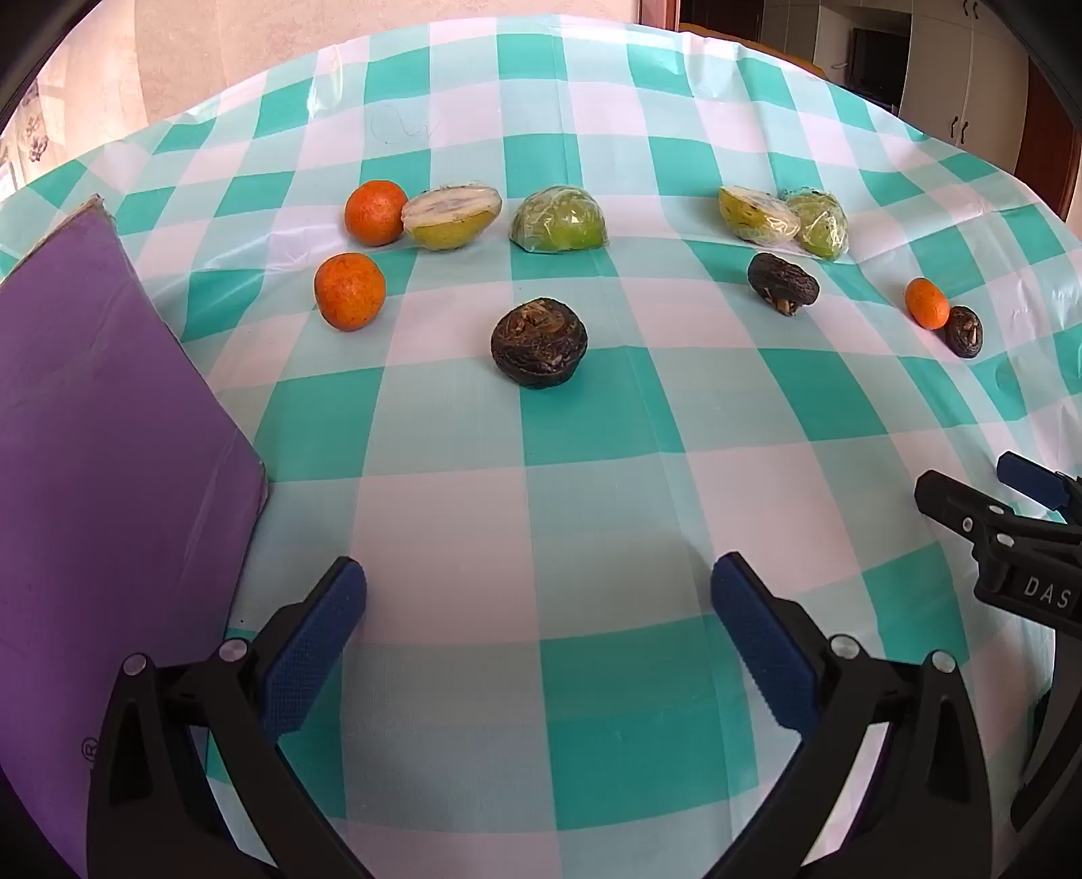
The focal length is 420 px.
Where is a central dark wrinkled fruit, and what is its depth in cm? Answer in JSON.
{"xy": [539, 343], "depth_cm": 14.9}
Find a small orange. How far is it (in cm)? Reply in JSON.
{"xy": [351, 288], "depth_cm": 16.2}
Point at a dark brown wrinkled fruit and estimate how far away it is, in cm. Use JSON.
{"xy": [775, 279], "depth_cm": 18.0}
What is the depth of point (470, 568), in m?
0.117
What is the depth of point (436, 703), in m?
0.094
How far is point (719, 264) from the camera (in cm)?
22.4
